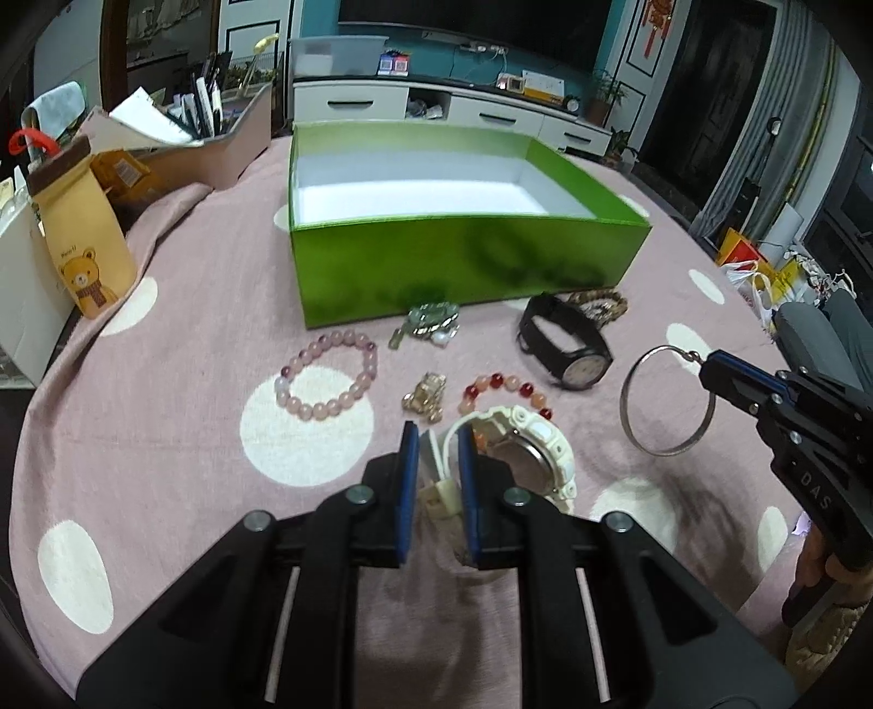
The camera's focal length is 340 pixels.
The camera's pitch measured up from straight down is 39°.
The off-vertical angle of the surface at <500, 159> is 1°.
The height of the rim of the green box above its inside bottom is 7.1 cm.
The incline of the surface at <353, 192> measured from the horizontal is 3°.
